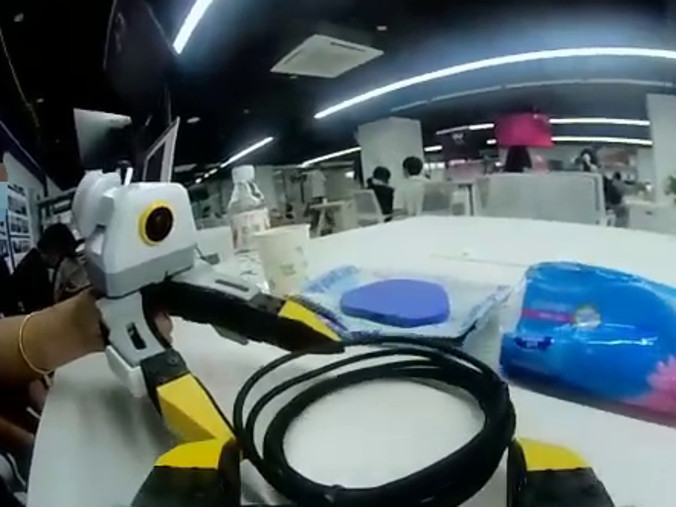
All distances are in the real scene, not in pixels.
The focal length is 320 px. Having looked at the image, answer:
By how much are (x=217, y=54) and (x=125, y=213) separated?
3.591 metres

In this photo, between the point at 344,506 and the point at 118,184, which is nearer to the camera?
the point at 344,506

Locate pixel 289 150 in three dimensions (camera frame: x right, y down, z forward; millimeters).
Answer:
(-824, -1733, 5150)

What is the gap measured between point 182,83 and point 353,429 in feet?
13.939

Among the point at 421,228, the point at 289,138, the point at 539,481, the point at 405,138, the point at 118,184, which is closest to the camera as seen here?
the point at 539,481

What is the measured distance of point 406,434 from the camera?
0.464ft

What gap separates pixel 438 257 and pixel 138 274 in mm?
468

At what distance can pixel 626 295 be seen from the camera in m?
0.135

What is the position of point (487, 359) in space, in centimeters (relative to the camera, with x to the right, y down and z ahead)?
(10.4, 7.2, 19.7)

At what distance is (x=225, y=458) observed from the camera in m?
0.088

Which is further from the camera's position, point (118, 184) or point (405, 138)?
point (405, 138)

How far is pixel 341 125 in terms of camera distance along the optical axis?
16.153 ft

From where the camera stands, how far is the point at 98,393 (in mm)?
207

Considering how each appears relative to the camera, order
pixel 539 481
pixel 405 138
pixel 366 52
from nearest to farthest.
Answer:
pixel 539 481, pixel 366 52, pixel 405 138

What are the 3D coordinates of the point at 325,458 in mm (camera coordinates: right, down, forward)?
(-8, 98, 132)

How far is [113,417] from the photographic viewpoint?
0.173 metres

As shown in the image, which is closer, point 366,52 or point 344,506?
point 344,506

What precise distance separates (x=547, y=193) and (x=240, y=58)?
3.314 m

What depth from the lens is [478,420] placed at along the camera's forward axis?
0.140 metres

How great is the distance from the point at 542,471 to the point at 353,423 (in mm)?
111

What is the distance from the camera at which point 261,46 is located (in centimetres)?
283.6

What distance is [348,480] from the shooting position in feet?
0.381

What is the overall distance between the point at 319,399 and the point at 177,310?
0.121 m
